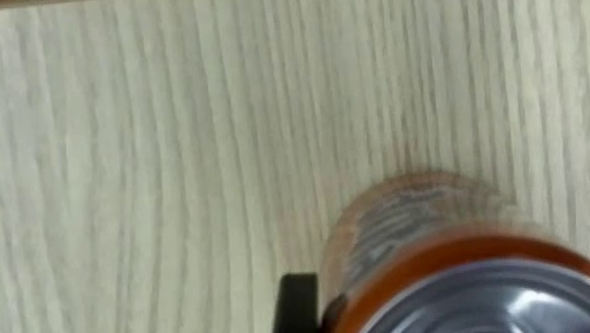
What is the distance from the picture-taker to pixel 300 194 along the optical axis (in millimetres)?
226

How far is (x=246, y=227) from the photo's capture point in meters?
0.228

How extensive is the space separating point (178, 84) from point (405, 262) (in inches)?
4.08

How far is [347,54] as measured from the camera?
0.221 metres

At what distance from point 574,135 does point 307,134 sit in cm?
7.0

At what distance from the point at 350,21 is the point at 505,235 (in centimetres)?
9.5

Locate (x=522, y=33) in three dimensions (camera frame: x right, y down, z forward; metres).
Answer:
(0.059, -0.034, 0.218)

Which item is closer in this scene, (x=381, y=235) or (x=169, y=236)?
(x=381, y=235)

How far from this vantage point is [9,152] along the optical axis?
0.229m

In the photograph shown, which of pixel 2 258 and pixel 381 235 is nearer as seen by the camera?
pixel 381 235

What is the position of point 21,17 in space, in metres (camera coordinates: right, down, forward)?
(-0.072, -0.039, 0.225)

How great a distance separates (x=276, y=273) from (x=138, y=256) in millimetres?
38

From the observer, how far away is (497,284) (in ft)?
0.441

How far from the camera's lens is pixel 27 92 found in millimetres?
227

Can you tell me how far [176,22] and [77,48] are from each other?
2.7 cm

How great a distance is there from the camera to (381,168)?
22.4cm

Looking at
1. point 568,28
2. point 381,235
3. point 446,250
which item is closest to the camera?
point 446,250

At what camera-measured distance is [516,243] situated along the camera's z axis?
139 mm

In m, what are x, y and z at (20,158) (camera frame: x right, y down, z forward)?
(-0.074, -0.002, 0.229)

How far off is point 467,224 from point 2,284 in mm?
140

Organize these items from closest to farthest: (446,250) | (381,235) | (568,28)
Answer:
1. (446,250)
2. (381,235)
3. (568,28)

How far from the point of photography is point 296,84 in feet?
0.731
